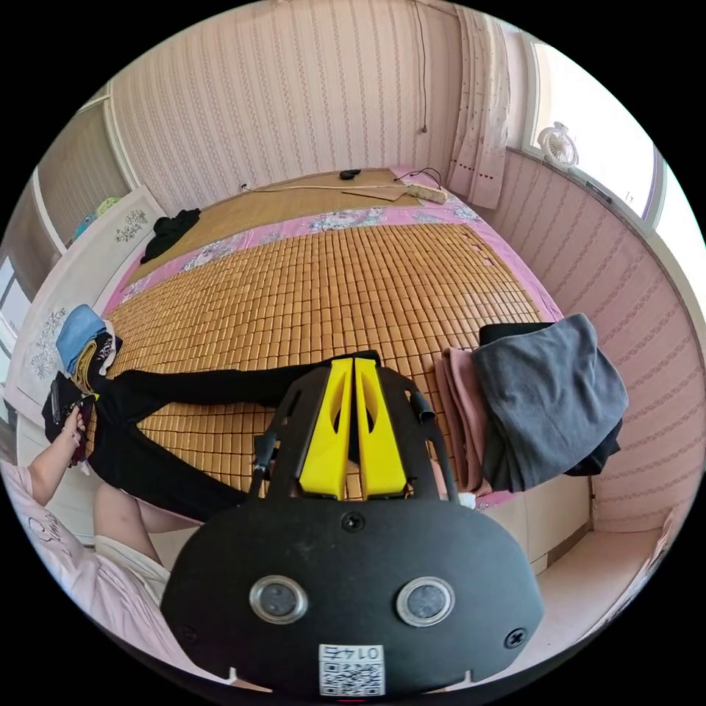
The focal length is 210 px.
How much distance separates the camera from the surface at (x=268, y=265)? Tell me briefly.
=> 55.7 centimeters or so.
What's the front-to-back distance from the surface at (x=376, y=507) to the surface at (x=429, y=284), relative to the camera? Tell me briefly.
=> by 41.5 centimeters
Tell me the distance between the camera and the surface at (x=505, y=304). Answer in a sentence.
=> That's 42.6 centimeters.
what is distance of the surface at (x=190, y=284) to the camera
Tell me briefly.
=> Depth: 57.9 centimeters.
Camera-to-surface at (x=333, y=229) range? Answer in a sentence.
=> I'd estimate 62.8 centimeters.
What's the as-the-crow-flies distance from the surface at (x=190, y=284) to the surface at (x=268, y=265)? Tell me briefly.
=> Roughly 33.5 centimeters.
Checking: how far is the surface at (x=169, y=383) from my camera right now? Answer in a sentence.
=> The surface at (x=169, y=383) sits about 35.2 centimeters away.
